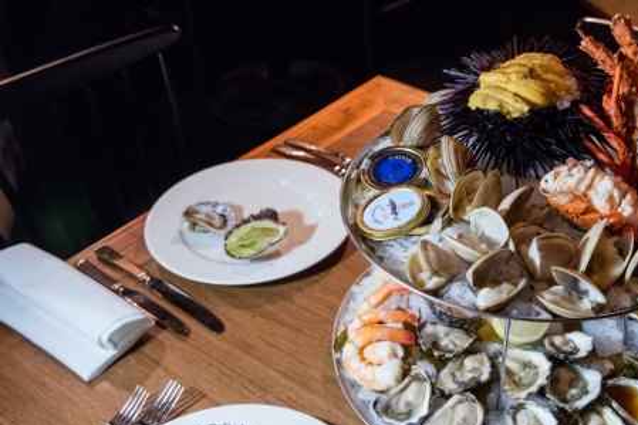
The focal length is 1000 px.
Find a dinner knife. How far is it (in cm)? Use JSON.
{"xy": [162, 287], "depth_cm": 112.8}
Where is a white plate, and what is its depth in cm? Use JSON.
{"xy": [252, 195], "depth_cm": 125.4}
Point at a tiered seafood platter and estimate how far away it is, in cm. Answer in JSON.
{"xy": [534, 267], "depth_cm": 88.1}
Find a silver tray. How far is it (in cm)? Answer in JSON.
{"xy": [442, 297], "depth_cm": 87.2}
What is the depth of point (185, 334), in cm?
108.3
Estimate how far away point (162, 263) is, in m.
1.138
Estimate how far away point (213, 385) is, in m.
1.032
